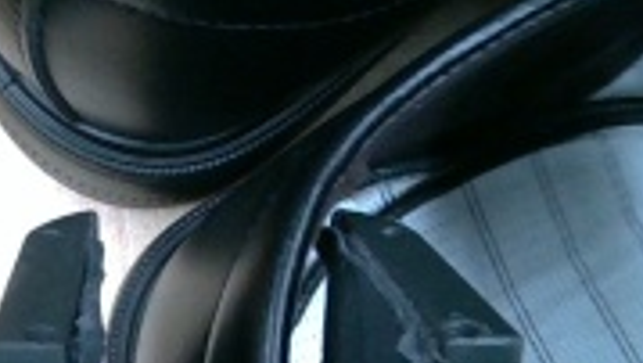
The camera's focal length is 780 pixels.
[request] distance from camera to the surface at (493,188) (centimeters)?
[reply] 18.8 cm
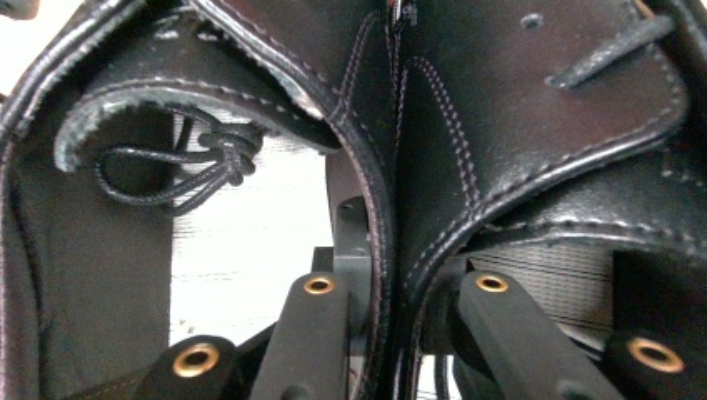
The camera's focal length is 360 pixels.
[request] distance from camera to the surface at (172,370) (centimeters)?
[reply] 5.4 cm
